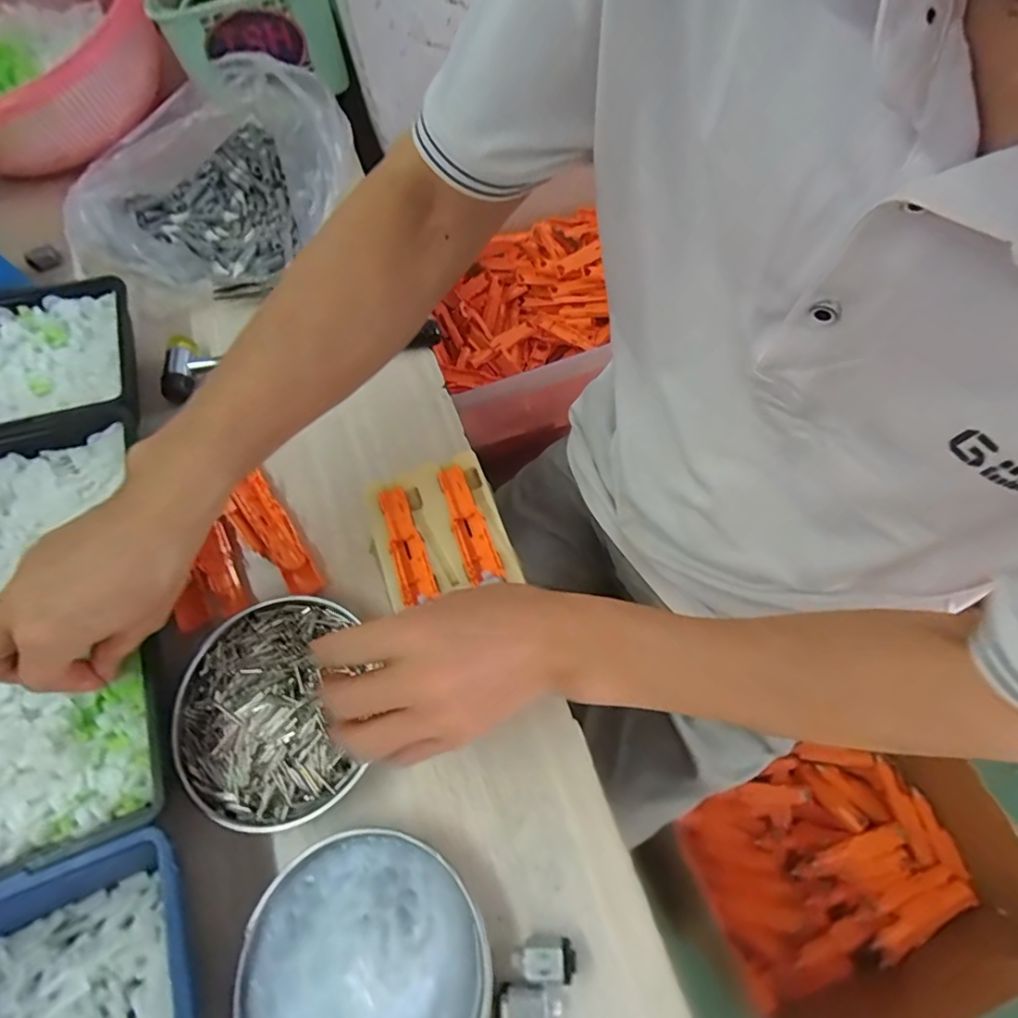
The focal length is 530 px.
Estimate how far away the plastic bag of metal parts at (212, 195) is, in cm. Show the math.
Edges: (76, 276), (315, 73)
Real size ≈ 30.0 cm
Size in pixels = √((315 - 76)² + (276 - 73)²) = 314 px
Depth = focal length × real size / size in pixels = 530 × 30.0 / 314 = 50.6 cm
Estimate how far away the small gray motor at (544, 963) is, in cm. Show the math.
Edges: (512, 962), (576, 962)
Real size ≈ 3.4 cm
Size in pixels = 576 - 512 = 64 px
Depth = focal length × real size / size in pixels = 530 × 3.4 / 64 = 28.2 cm
